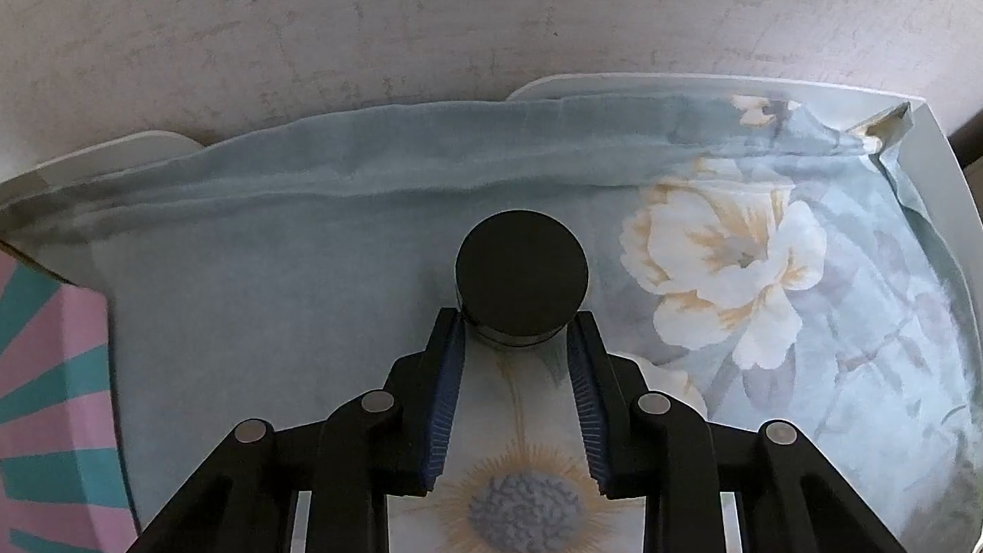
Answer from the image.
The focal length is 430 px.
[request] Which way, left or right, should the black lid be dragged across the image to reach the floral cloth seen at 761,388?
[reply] right
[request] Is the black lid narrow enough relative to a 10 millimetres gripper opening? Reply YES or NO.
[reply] NO
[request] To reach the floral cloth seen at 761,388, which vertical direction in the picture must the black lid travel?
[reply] down
